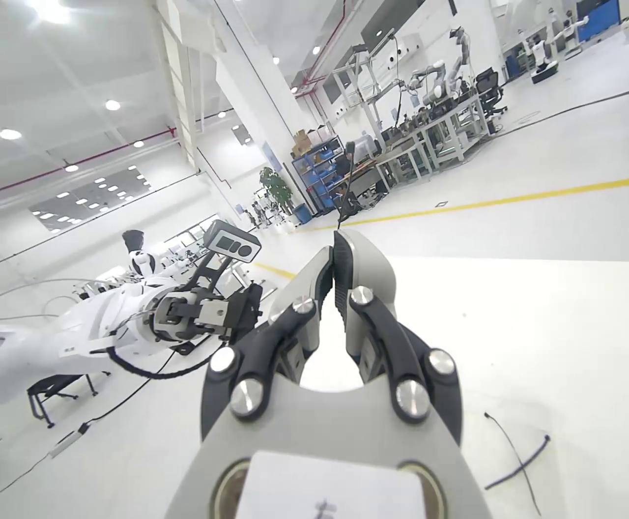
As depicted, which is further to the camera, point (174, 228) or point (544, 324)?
point (174, 228)

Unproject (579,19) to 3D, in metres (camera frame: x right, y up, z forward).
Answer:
(5.046, 4.562, 4.402)

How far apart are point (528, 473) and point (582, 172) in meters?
2.499

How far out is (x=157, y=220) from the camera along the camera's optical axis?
601.8 centimetres

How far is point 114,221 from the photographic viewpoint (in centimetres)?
565.0

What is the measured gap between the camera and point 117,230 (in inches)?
223.28

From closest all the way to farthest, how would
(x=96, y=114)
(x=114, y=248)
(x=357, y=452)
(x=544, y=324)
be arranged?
(x=357, y=452) → (x=544, y=324) → (x=96, y=114) → (x=114, y=248)

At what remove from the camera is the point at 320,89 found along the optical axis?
6587 millimetres

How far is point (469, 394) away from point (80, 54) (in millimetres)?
6767

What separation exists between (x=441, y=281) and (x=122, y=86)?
23.813ft

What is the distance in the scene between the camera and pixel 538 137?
278.5cm

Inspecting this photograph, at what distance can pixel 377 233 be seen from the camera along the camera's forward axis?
2.962 meters

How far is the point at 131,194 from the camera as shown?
5.988 m

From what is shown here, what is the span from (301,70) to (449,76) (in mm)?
4583

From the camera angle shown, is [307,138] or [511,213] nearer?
[511,213]

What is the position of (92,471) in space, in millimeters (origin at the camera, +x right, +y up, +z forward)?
(-1911, -1810, 1703)

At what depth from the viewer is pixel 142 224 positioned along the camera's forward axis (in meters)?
5.868
